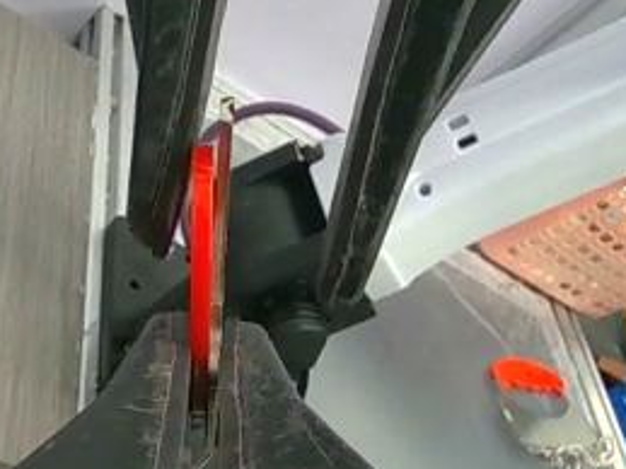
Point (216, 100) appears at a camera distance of 739 mm.
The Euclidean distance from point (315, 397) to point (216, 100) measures 261 mm.
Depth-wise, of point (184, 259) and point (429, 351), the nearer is point (184, 259).
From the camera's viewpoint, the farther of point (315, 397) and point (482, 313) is point (482, 313).
